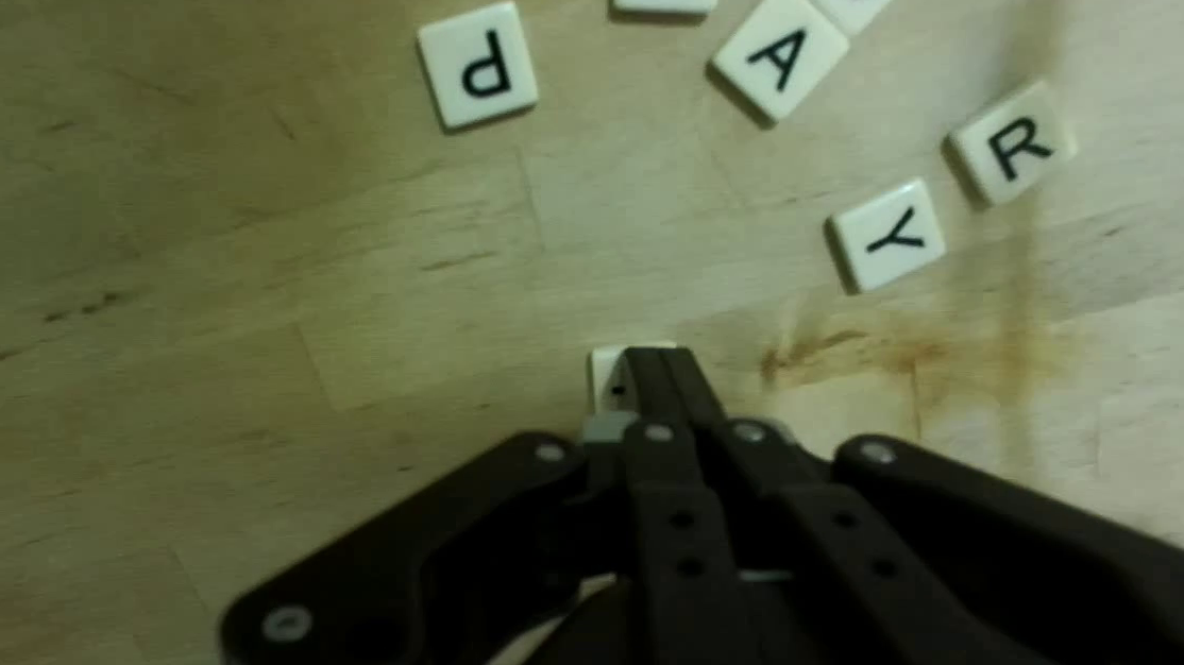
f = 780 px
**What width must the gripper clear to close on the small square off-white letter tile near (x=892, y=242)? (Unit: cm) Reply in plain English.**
The small square off-white letter tile near (x=892, y=242) is approximately 1.9 cm in width.

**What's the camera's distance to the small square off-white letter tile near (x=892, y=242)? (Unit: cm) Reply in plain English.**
The small square off-white letter tile near (x=892, y=242) is at a depth of 16.0 cm.

